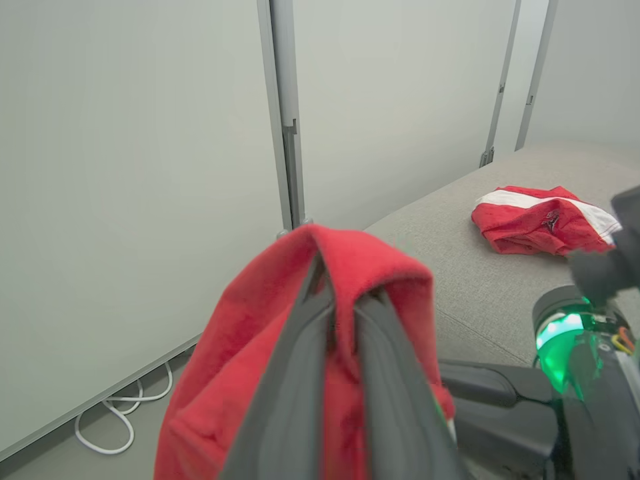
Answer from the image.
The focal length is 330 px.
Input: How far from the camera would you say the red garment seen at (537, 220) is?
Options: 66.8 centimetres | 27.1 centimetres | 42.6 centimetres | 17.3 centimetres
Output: 42.6 centimetres
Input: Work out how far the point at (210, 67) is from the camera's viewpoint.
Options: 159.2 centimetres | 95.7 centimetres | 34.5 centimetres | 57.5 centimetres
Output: 57.5 centimetres
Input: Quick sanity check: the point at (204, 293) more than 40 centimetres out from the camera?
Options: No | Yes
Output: Yes
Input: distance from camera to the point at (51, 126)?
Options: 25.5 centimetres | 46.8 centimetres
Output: 46.8 centimetres
